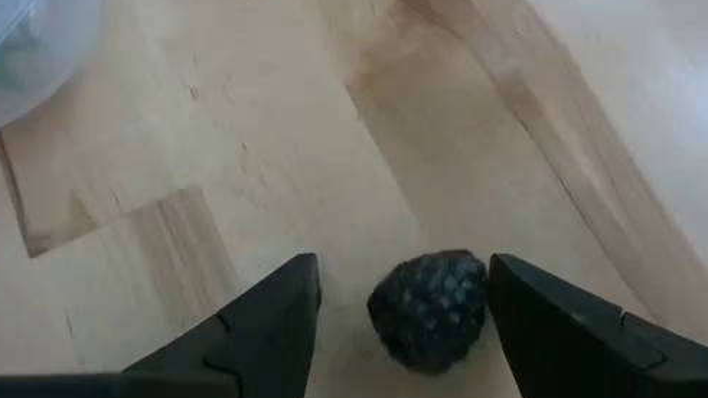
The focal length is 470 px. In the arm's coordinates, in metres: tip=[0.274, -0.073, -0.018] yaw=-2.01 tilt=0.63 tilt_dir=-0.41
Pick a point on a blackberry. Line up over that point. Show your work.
Blackberry: at (426, 303)
Going straight down, the gripper lands at: (415, 274)
Gap right in the image ≈ 0.001 m
Gap up in the image ≈ -0.007 m
Image right, in the arm's axes = (cos(yaw), sin(yaw)) = (cos(-2.01), sin(-2.01)) = (-0.425, -0.905)
Image up, in the arm's axes = (-sin(yaw), cos(yaw)) = (0.905, -0.425)
Move = gap right × image right + gap up × image up = 0.001 × (-0.425, -0.905) + (-0.007) × (0.905, -0.425) = (-0.007, 0.002) m
New position = tip + move = (0.274, -0.073) + (-0.007, 0.002) = (0.267, -0.071) m
Length of the move = √((-0.007)² + 0.002²) = 0.007 m
Lined up before the move (within 0.02 m)? 0.007 < 0.02, so yes
